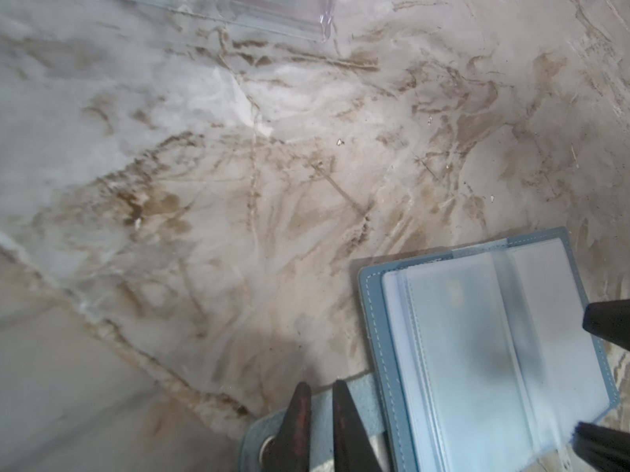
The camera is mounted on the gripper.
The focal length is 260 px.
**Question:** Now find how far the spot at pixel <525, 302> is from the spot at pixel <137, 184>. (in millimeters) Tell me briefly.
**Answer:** About 195 mm.

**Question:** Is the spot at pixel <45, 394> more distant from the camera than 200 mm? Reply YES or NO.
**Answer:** NO.

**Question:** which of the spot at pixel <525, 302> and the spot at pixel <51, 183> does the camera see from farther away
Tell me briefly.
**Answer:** I think the spot at pixel <525, 302>.

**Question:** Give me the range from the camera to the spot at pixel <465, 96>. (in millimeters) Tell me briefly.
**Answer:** Its depth is about 173 mm.

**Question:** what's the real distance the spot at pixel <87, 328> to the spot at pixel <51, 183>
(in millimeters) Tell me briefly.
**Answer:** Around 46 mm, point to point.

